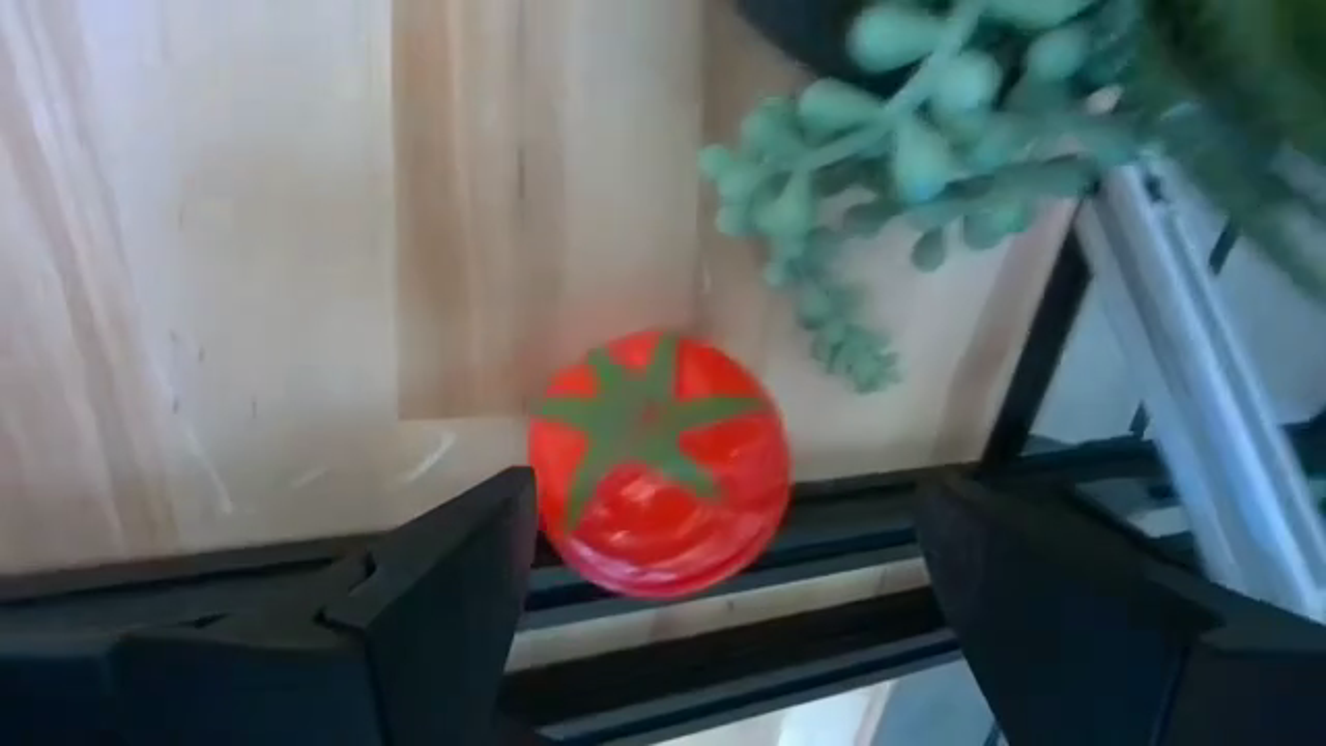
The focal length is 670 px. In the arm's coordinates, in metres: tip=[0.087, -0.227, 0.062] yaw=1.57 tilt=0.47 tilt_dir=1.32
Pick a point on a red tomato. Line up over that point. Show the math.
Red tomato: at (661, 467)
Going straight down, the gripper lands at: (658, 421)
Error right in the image ≈ -0.003 m
Error up in the image ≈ -0.006 m
Image right, in the arm's axes = (cos(yaw), sin(yaw)) = (cos(1.57), sin(1.57)) = (0.001, 1.000)
Image up, in the arm's axes = (-sin(yaw), cos(yaw)) = (-1.000, 0.001)
Move = error right * image right + error up * image up = -0.003 * (0.001, 1.000) + (-0.006) * (-1.000, 0.001) = (0.006, -0.003) m
New position = tip + move = (0.087, -0.227) + (0.006, -0.003) = (0.093, -0.230) m
Distance to move = sqrt(0.006^2 + (-0.003)^2) = 0.007 m
Already lined up (within 0.02 m)? 0.007 < 0.02, so yes
